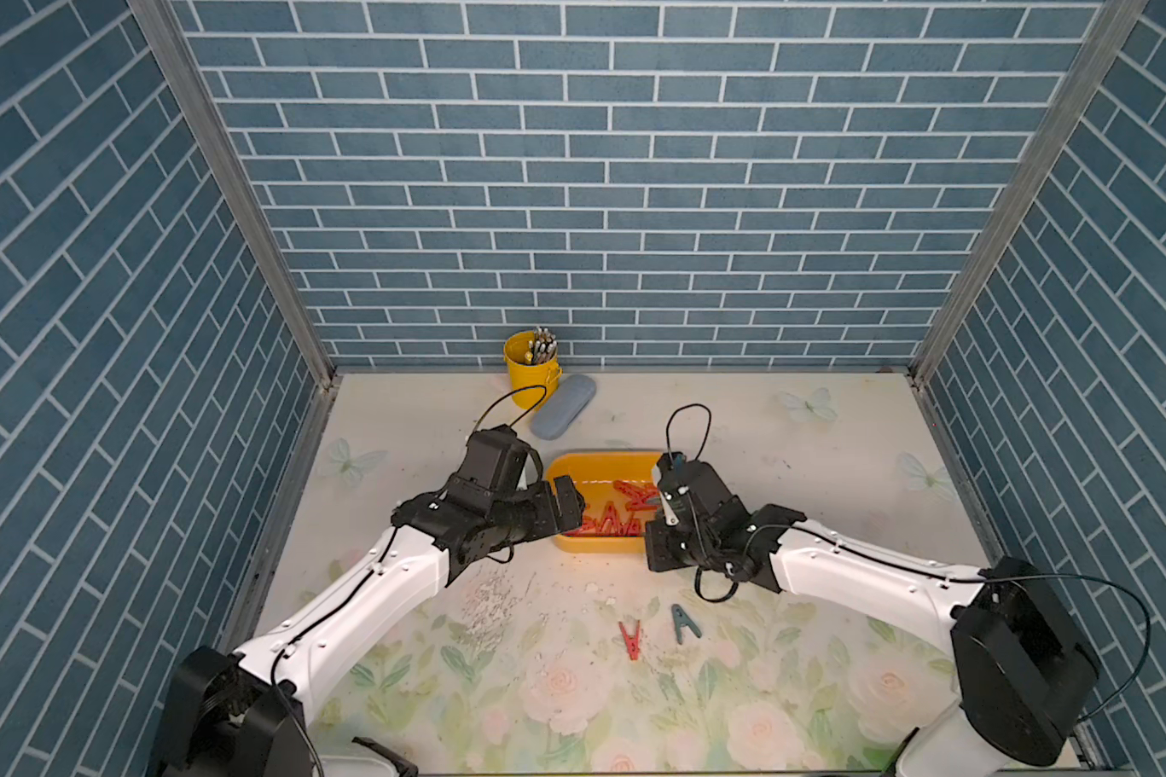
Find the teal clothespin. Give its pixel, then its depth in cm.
(676, 614), 90.9 cm
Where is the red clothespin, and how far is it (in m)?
(632, 642), 0.885 m
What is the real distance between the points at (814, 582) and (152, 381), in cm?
81.6
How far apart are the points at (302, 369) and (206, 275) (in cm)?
31.8
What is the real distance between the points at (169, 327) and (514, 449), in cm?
52.6
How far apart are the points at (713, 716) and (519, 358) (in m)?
0.631
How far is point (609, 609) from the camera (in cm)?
92.4
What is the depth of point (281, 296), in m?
1.103
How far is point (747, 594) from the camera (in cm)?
94.2
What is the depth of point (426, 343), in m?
1.212
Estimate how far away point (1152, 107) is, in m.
0.751
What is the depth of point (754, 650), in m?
0.890
